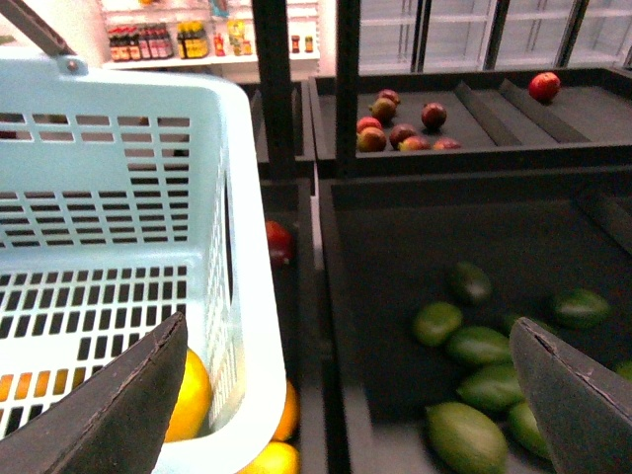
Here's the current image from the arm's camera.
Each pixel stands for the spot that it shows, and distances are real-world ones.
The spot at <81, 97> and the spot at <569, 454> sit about 0.344 m from each other.
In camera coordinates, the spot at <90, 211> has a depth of 0.368 m.
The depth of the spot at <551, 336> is 0.090 m.
